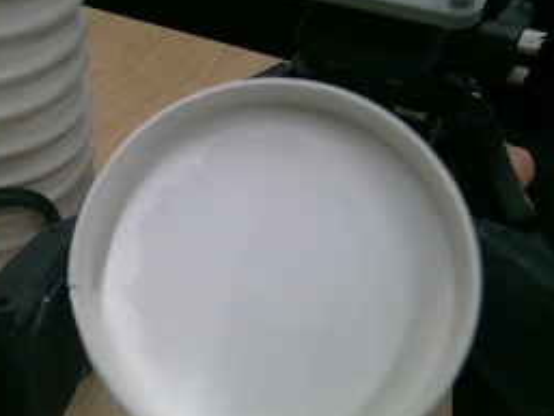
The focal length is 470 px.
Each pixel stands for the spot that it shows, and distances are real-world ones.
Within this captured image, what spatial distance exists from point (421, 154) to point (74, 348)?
6.6cm

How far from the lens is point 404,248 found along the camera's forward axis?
77mm

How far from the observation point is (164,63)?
0.490m

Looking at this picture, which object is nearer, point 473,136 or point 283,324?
point 283,324

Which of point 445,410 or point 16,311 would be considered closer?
point 16,311

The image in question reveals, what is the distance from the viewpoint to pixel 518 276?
0.264 feet

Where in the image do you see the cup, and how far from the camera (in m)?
(272, 281), 0.075 m

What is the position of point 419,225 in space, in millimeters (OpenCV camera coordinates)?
(22, 3, 78)

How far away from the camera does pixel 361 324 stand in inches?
2.90

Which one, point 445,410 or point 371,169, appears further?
point 445,410

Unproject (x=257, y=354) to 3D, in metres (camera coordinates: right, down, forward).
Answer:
(-0.003, 0.023, 0.072)

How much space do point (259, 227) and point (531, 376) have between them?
0.160 feet

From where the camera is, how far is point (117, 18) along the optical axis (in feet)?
1.803

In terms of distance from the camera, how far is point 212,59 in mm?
514

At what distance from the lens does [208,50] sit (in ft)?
1.729

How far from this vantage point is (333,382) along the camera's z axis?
7.1 centimetres
